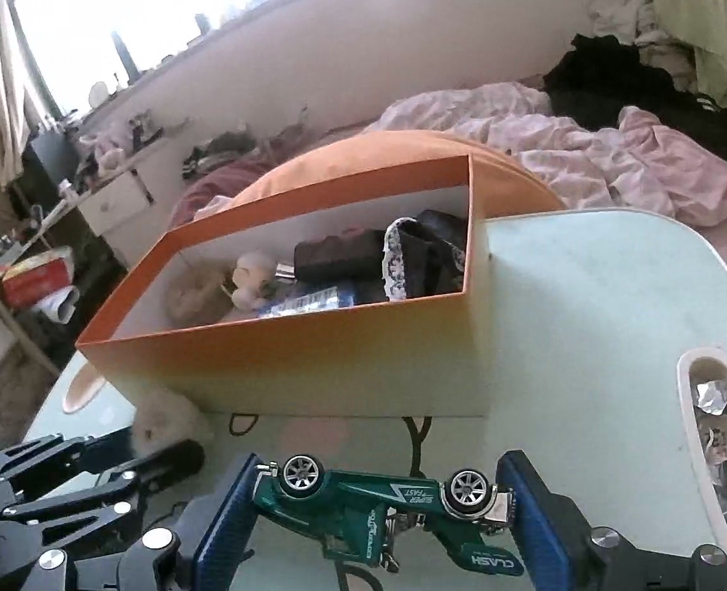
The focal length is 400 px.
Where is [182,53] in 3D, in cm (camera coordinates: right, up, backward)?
(-71.8, 99.6, -126.4)

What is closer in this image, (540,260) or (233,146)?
(540,260)

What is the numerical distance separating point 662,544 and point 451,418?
0.104 m

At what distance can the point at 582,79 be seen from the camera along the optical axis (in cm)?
86.6

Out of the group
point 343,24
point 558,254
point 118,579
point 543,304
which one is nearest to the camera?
point 118,579

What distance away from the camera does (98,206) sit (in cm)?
127.5

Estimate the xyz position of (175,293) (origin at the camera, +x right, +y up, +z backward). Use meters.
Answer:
(-0.144, 0.005, -0.284)

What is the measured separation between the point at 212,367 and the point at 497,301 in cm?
15.1

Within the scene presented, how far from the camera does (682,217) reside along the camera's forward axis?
46.4 centimetres

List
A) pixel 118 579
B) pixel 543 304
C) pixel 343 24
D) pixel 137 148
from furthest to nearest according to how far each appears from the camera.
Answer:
1. pixel 137 148
2. pixel 343 24
3. pixel 543 304
4. pixel 118 579

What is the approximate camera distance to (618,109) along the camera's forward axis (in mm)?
710

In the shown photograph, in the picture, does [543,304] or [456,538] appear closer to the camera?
[456,538]

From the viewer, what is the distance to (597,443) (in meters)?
0.129

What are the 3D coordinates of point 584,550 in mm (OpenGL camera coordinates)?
(45, -50, -59)

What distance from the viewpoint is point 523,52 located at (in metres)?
1.078

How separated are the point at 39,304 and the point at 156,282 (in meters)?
1.510

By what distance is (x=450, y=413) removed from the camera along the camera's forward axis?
162 mm

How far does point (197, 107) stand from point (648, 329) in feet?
5.522

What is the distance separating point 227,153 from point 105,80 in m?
0.870

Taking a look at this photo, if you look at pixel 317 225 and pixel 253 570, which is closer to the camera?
pixel 253 570

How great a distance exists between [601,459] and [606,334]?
2.68 inches

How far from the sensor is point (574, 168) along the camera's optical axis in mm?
523

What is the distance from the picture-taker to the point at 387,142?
0.354m
